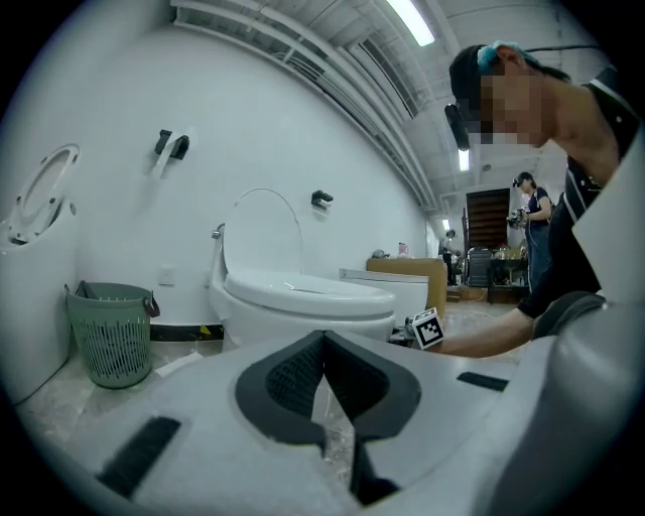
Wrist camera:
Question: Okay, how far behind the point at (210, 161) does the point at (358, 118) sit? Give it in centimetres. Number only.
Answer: 99.3

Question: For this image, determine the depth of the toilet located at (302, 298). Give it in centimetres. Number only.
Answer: 19.2

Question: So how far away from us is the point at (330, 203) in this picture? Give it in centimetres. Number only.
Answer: 137.9

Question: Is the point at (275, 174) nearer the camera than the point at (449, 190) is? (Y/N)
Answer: Y

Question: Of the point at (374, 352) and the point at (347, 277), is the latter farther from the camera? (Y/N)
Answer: Y

